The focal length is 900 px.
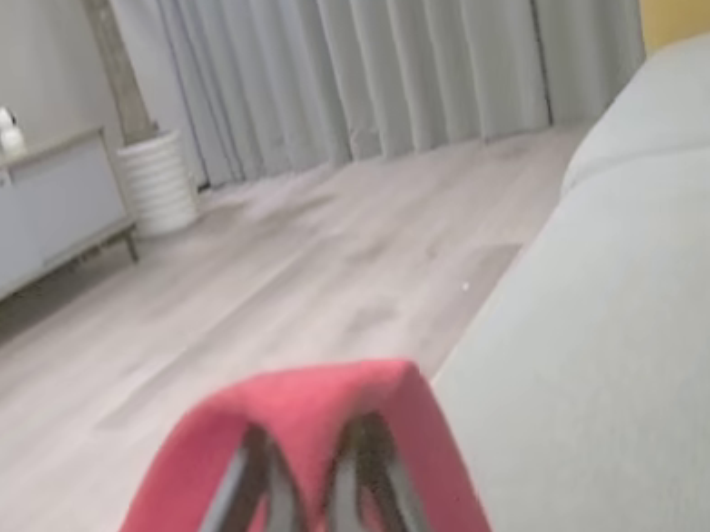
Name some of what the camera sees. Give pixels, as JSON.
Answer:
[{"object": "garment", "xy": [304, 398]}]

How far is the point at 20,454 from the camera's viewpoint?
71.74 inches

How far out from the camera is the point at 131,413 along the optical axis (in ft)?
6.206

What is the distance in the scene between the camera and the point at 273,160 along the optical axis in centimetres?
417.7

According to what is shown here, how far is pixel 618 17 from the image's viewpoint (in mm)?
3440

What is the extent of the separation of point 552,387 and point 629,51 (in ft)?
9.802

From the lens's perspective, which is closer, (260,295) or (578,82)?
(260,295)

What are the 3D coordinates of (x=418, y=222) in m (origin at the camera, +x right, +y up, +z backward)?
(0.192, 0.129, -2.783)

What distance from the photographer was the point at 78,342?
2.465 meters

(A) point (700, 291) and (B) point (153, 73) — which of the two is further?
(B) point (153, 73)

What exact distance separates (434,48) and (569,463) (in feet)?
10.678

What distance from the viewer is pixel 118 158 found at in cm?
331.8

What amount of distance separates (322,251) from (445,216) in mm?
386

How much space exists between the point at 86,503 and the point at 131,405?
1.348 feet

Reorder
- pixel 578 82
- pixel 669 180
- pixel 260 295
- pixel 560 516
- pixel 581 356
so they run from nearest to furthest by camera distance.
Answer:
pixel 560 516, pixel 581 356, pixel 669 180, pixel 260 295, pixel 578 82

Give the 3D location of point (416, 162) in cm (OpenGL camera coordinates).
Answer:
(24.3, 40.8, -367.3)

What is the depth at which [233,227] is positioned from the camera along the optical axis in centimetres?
334.1

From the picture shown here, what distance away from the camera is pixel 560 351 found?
80.6 centimetres
